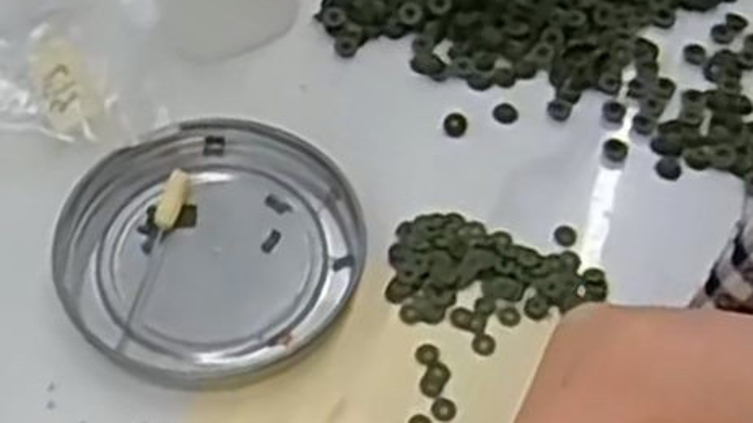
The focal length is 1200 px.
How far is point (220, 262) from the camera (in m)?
0.31
